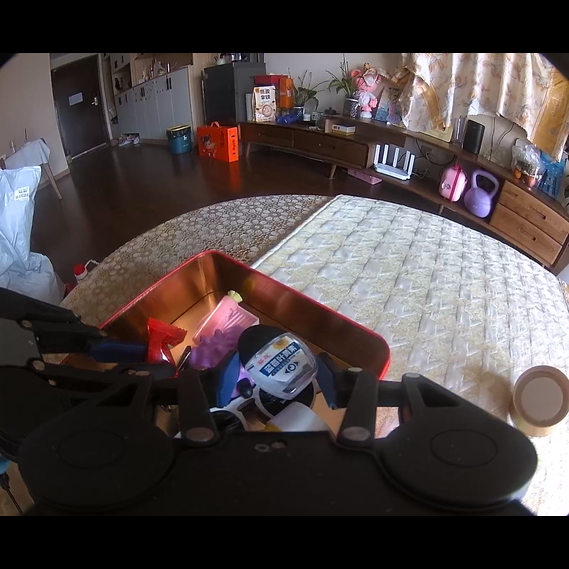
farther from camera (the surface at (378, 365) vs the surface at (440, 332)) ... the surface at (440, 332)
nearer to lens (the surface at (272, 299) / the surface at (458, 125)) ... the surface at (272, 299)
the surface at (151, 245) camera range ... 35.8 centimetres
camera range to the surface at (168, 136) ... 221.3 centimetres
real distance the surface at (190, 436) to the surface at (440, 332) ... 26.9 centimetres
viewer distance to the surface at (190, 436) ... 5.3 centimetres
